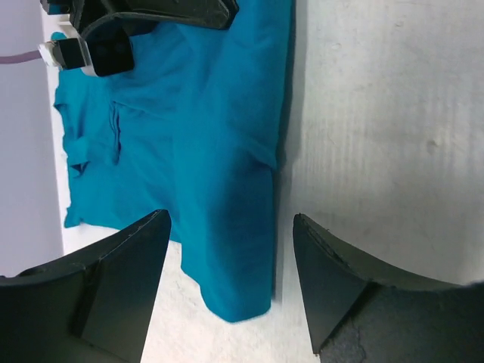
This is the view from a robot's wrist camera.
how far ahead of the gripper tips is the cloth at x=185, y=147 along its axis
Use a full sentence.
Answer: Depth-wise, along the approach, the cloth at x=185, y=147 lies in front of the fingers by 1.5 inches.
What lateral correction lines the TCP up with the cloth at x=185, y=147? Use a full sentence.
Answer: Lining my fingers up with the cloth at x=185, y=147 takes a sideways move of 1.0 inches left.
